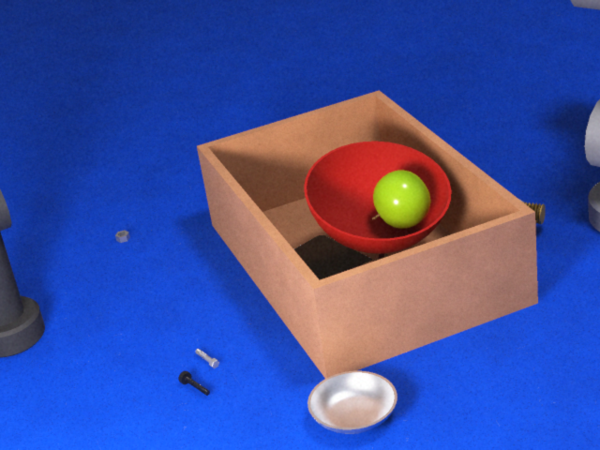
Operator: If I'm looking through this camera, how far away is the bowl at [352, 401]? Round it.
Robot: It's 1.2 meters away.
Operator: Distance from camera to the bolt at [187, 379]: does it exceed 2 meters?
Robot: no
Operator: distance camera the spot at pixel [518, 206]
Round it.
Robot: It's roughly 1.3 meters from the lens.
